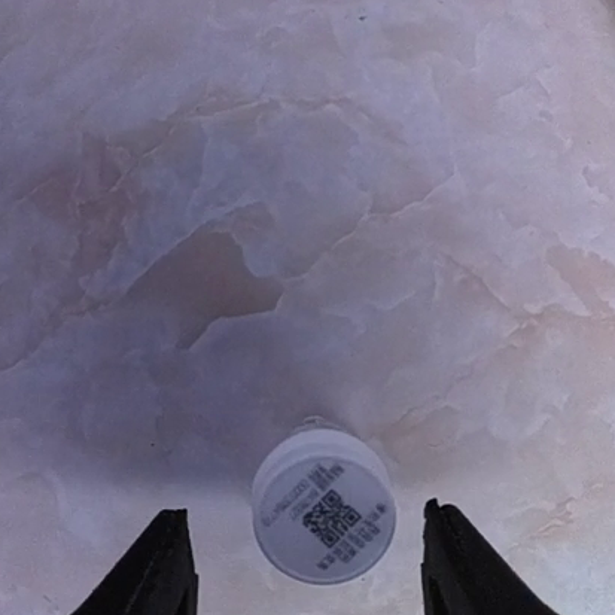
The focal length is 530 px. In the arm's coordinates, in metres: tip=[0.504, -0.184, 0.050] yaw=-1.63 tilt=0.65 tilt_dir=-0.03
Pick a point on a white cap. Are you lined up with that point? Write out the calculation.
White cap: at (323, 505)
Where the gripper would land if lowered vertically: (307, 531)
Error right in the image: about 0.004 m
Error up in the image: about 0.008 m
Image right, in the arm's axes = (cos(yaw), sin(yaw)) = (cos(-1.63), sin(-1.63)) = (-0.059, -0.998)
Image up, in the arm's axes = (-sin(yaw), cos(yaw)) = (0.998, -0.059)
Move = error right * image right + error up * image up = 0.004 * (-0.059, -0.998) + 0.008 * (0.998, -0.059) = (0.008, -0.004) m
New position = tip + move = (0.504, -0.184) + (0.008, -0.004) = (0.512, -0.188) m
Distance to move = sqrt(0.008^2 + (-0.004)^2) = 0.009 m
Lined up (within 0.02 m)? 0.009 < 0.02, so yes
